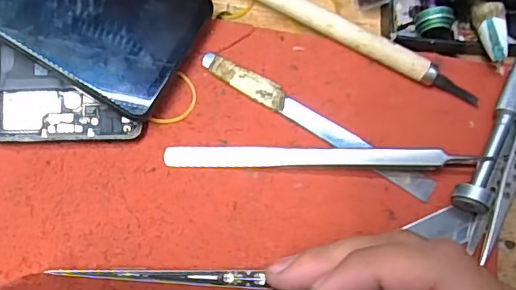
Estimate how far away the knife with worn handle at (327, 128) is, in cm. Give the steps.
Edges: (203, 56), (433, 192)
Physical span ≈ 13.1 cm
Apparent span = sqrt((433 - 203)^2 + (192 - 56)^2) = 267 px
Focal length ≈ 500 px
Depth = focal length * physical span / apparent span = 500 * 13.1 / 267 = 24.5 cm
